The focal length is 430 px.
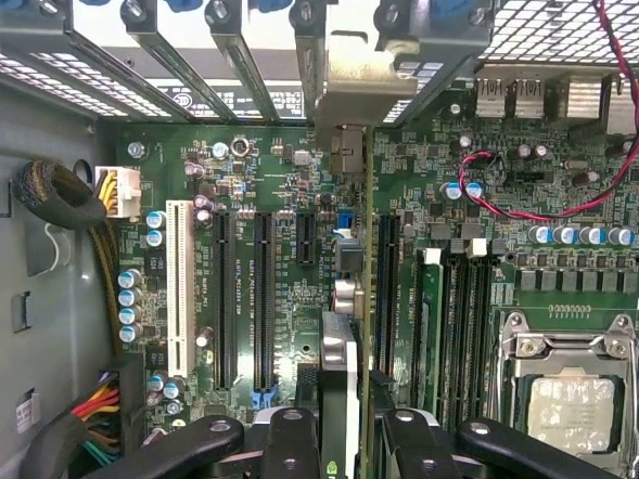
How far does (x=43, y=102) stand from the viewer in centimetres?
16.4

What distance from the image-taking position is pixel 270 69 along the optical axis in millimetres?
132

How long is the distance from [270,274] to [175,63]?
0.372 feet

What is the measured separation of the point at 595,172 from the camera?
0.21 m

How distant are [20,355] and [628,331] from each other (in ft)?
0.91

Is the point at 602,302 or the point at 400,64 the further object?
the point at 602,302

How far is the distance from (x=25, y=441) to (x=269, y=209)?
13.8cm

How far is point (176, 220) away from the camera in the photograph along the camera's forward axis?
0.665 feet

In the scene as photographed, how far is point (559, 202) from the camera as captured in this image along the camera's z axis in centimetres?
21.3

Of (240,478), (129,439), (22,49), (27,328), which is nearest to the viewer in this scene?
(240,478)

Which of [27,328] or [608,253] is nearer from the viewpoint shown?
[27,328]

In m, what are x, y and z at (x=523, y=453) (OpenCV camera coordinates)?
(0.043, 0.045, 0.088)

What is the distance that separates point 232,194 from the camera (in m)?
0.21

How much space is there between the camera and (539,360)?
213 millimetres

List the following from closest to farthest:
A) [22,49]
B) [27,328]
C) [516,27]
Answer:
[22,49] < [516,27] < [27,328]

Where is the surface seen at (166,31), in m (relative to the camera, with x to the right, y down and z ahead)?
(-0.038, -0.051, 0.106)

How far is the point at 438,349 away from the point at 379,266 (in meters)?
0.05

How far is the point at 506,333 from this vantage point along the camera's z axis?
216 millimetres

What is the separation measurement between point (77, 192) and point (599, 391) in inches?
10.38

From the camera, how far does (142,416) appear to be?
0.692ft

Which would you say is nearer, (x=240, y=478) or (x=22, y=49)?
(x=240, y=478)

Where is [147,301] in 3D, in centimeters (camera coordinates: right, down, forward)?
(-8.7, 3.2, 21.5)

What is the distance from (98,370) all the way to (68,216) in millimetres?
92
